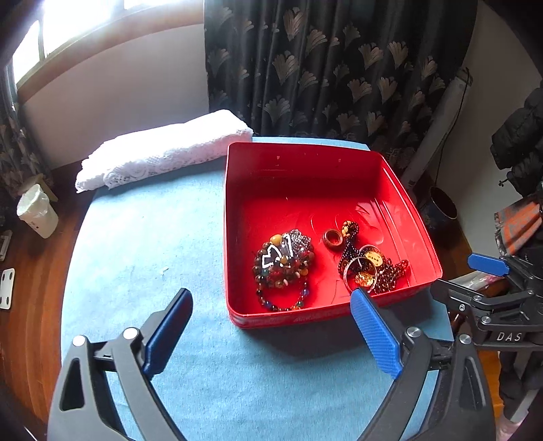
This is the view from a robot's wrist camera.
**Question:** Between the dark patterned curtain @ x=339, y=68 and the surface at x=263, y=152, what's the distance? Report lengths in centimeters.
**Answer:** About 73.4cm.

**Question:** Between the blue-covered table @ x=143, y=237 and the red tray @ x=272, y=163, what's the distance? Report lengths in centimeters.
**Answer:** About 21.8cm.

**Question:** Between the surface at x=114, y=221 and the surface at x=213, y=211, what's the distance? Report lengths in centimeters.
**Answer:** About 16.4cm.

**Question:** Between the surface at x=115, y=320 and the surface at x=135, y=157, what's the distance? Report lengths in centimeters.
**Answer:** About 25.4cm.

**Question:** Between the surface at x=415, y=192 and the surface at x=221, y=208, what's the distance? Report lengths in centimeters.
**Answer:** About 127.1cm.

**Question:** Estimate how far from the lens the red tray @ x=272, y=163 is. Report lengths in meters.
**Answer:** About 0.306m.

